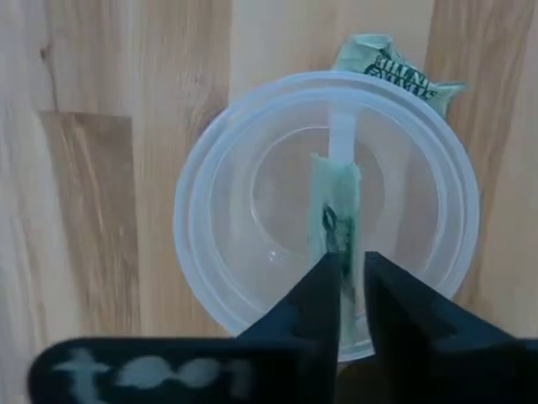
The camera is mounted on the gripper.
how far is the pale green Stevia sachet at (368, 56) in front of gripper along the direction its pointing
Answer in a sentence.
In the pointing direction, the distance still to close between the jaws and the pale green Stevia sachet at (368, 56) is 3.1 in.
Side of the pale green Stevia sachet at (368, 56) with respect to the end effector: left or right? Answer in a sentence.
With the gripper as reference, the pale green Stevia sachet at (368, 56) sits to the right.
